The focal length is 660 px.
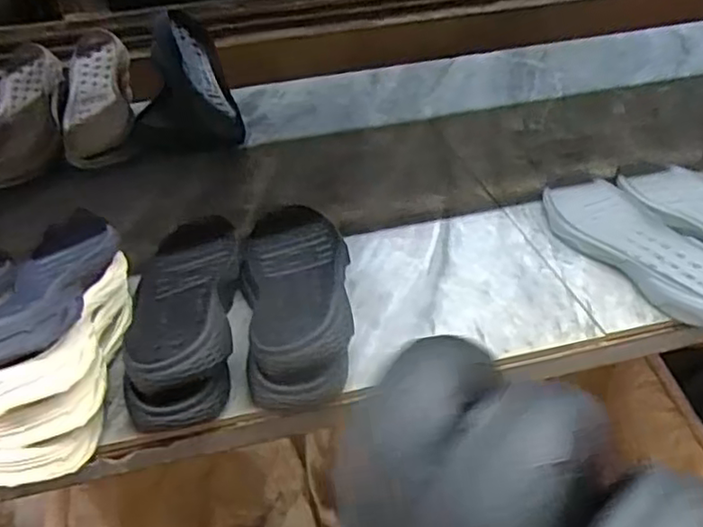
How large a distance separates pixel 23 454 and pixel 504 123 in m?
0.81

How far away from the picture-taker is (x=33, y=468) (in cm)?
50.9

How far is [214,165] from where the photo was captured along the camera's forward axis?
0.98m

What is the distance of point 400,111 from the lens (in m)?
1.09

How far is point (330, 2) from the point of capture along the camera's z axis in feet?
7.40

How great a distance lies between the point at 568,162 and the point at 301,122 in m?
0.42

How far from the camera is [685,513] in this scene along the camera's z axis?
7.86 inches

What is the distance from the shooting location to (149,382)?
525 millimetres

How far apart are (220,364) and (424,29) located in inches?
64.32

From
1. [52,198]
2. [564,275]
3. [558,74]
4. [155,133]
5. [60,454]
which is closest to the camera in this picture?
[60,454]

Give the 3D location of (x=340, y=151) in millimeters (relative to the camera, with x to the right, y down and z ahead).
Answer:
(-16, -169, 995)

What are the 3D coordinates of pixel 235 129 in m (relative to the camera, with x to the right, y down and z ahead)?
(-0.177, -0.206, 1.008)

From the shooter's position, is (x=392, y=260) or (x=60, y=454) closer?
(x=60, y=454)

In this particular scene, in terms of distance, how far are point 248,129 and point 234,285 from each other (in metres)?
0.46

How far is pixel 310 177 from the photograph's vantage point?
968 mm

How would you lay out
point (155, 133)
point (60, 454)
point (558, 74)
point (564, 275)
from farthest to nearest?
point (558, 74) → point (155, 133) → point (564, 275) → point (60, 454)

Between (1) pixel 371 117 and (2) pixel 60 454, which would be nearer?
(2) pixel 60 454

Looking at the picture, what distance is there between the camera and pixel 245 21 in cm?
227.9

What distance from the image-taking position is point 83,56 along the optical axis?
1.09 m

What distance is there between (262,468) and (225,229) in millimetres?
652

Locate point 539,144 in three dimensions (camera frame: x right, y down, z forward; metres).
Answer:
(0.279, -0.177, 0.979)

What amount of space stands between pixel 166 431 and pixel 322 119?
644 millimetres

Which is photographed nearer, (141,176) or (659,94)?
(141,176)
